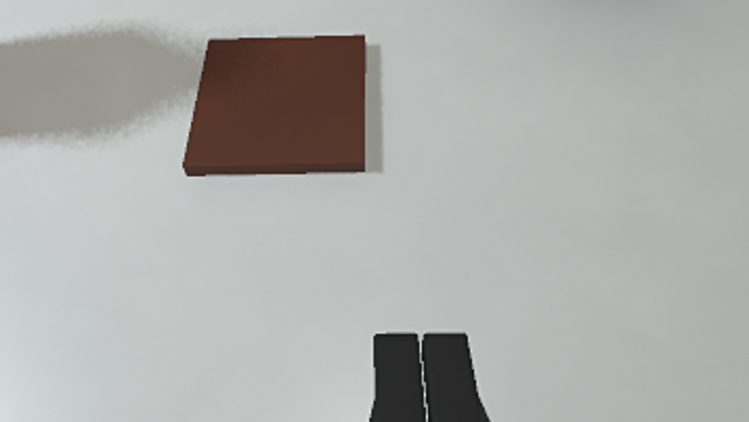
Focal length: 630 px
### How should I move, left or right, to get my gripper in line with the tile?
Left.

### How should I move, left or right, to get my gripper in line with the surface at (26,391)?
Left.

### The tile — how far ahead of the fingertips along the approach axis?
Roughly 19.5cm.

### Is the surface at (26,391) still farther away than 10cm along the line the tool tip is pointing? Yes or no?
No.

